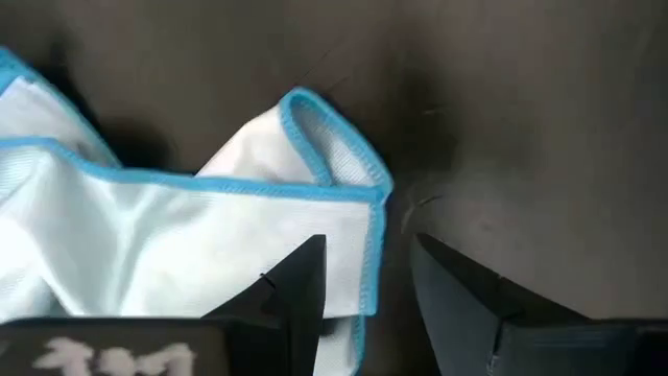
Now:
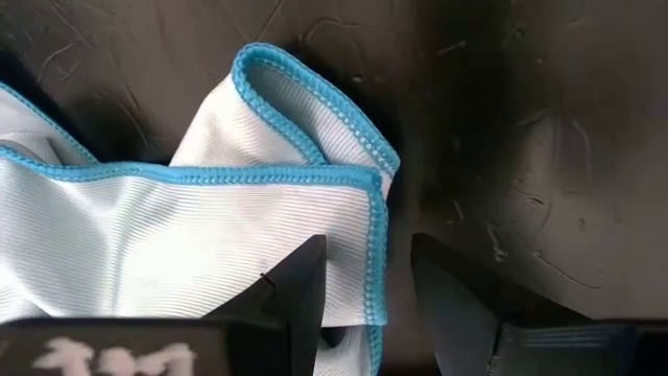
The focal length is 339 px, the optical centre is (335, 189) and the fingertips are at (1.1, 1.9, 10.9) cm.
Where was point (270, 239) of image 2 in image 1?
[277, 244]
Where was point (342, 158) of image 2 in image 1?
[349, 181]
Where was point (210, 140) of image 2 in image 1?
[239, 159]
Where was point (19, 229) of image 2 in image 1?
[48, 218]
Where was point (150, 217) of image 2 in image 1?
[170, 219]
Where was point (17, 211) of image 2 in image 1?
[49, 202]
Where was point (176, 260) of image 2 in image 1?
[189, 261]
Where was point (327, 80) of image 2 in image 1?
[347, 122]
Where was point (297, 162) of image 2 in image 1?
[310, 182]
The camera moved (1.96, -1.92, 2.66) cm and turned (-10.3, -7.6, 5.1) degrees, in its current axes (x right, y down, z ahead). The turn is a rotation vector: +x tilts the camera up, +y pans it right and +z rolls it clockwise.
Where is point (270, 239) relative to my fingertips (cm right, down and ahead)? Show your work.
Same point in image 1: (277, 244)
Lens distortion: small
Corrected for the turn = (277, 244) rotated by (10.3, 7.6, -5.1) degrees = (325, 185)
Disparity in x = 325 - 270 = 55 px
Pixels from centre = 325 - 335 = -10 px
Depth = (focal length · move right - pixels from centre · move ahead) / disparity = (339 · 1.96 - (-10) · 2.66) / 55 = (664.44 - (-26.6)) / 55 = 691.04 / 55 = 12.6 cm
Right of the camera = (x - centre x) · depth / focal length = (270 - 335) · 12.6 / 339 = -2.4 cm
Down from the camera = (y - centre y) · depth / focal length = (239 - 189) · 12.6 / 339 = 1.9 cm
From the fingertips = (right, down, depth) - fingertips = (-2.4, 1.9, 12.6) - (1.1, 1.9, 10.9) = (-3.5, 0.0, 1.7) cm
Would the fingertips close on that exact spot? no
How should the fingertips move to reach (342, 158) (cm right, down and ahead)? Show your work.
Same point in image 1: (349, 181)
Lens distortion: small
Corrected for the turn = (349, 181) rotated by (10.3, 7.6, -5.1) degrees = (392, 115)
Disparity in x = 392 - 342 = 50 px
Pixels from centre = 392 - 335 = 57 px
Depth = (focal length · move right - pixels from centre · move ahead) / disparity = (339 · 1.96 - 57 · 2.66) / 50 = (664.44 - 151.62) / 50 = 512.82 / 50 = 10.3 cm
Right of the camera = (x - centre x) · depth / focal length = (342 - 335) · 10.3 / 339 = 0.2 cm
Down from the camera = (y - centre y) · depth / focal length = (158 - 189) · 10.3 / 339 = -0.9 cm
From the fingertips = (right, down, depth) - fingertips = (0.2, -0.9, 10.3) - (1.1, 1.9, 10.9) = (-0.9, -2.8, -0.6) cm
Would the fingertips close on that exact spot? no
